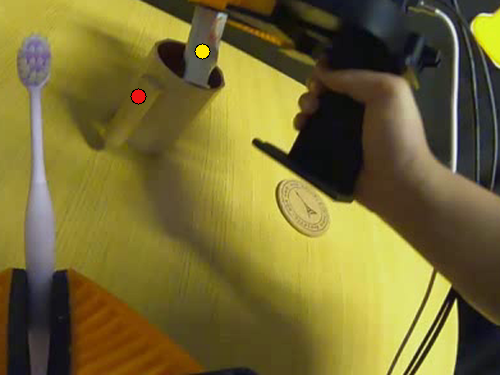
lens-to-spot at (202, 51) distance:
35cm
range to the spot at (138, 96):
31cm
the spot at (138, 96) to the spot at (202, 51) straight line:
8cm
